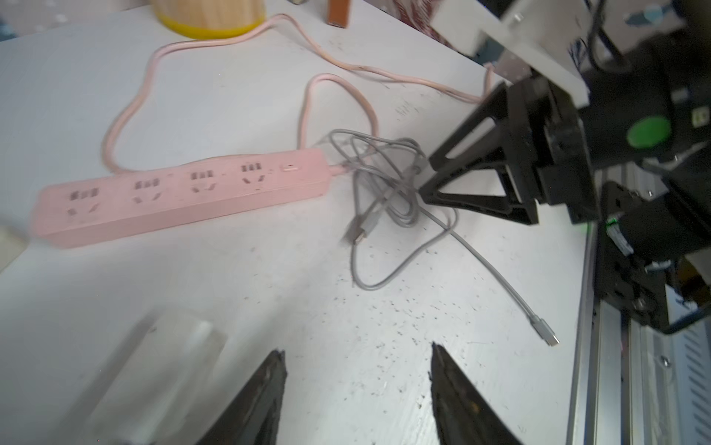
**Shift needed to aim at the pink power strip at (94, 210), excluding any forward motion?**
20.1 cm left, 0.5 cm up

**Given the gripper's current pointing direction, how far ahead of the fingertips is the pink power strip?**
11.2 cm

